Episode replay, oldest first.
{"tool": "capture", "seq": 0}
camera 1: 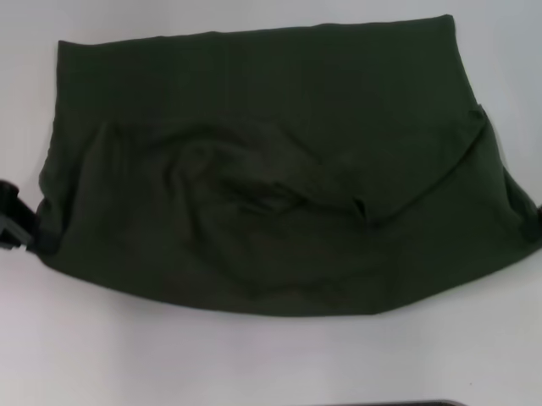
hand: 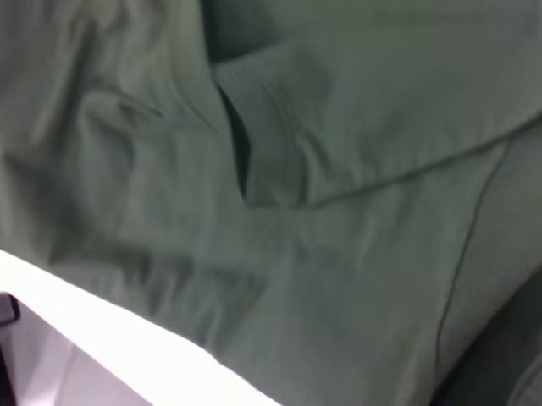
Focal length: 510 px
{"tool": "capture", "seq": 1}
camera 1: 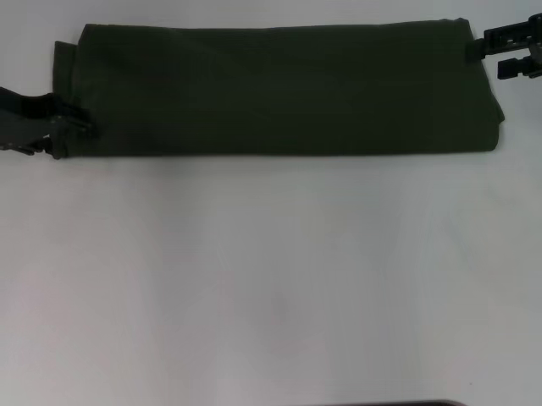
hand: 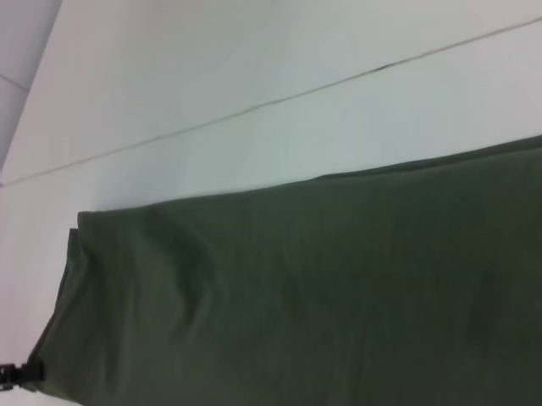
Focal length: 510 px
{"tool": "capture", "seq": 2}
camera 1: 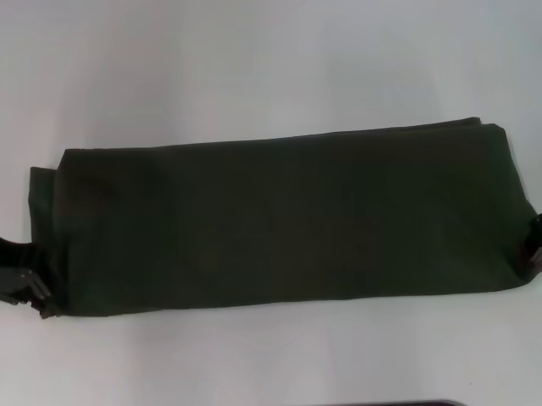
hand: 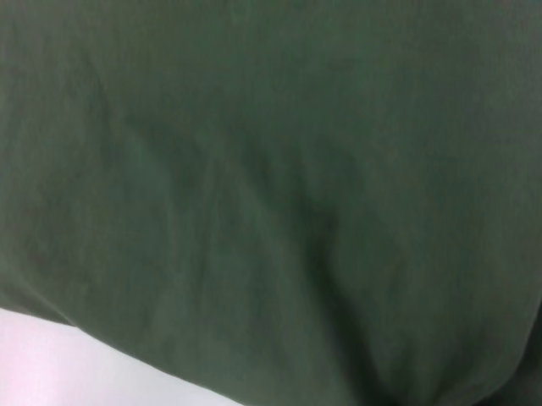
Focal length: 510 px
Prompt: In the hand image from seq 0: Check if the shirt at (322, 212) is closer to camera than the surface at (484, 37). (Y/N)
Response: N.

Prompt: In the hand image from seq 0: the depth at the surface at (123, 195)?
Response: I'd estimate 37.8 centimetres.

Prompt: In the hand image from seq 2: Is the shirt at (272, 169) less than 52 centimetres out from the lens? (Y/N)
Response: Y.

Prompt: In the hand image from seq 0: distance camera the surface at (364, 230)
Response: The depth is 28.0 centimetres.

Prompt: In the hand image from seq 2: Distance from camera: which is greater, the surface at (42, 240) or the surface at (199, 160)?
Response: The surface at (42, 240) is further.

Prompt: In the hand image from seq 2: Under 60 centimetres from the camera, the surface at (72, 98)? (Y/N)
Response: Y.

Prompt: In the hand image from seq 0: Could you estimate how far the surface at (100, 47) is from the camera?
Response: About 40.5 centimetres from the camera.

